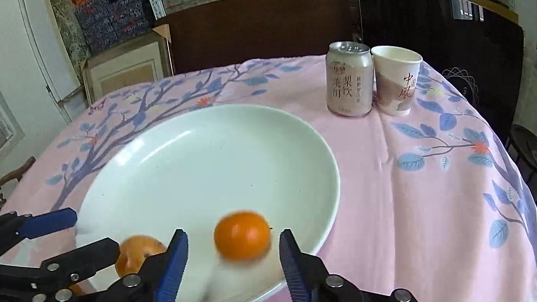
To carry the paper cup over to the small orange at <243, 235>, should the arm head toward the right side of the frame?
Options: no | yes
no
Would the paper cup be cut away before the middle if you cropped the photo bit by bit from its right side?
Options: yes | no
yes
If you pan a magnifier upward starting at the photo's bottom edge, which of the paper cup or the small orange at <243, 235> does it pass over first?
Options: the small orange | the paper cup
the small orange
